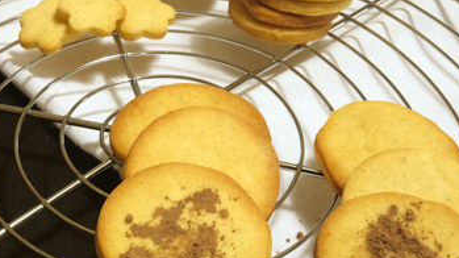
> Compare the depth of the flower-shaped cookie near x=145, y=17 and the spot at pixel x=182, y=250; which is closer to the camera?
The spot at pixel x=182, y=250.
> In this picture, how far from the camera is the spot at pixel x=71, y=244 (centimetres)?
35.8 cm.
> I want to know how far the spot at pixel x=142, y=231 is from the camera. I need it in centimetres.
31.5 cm.
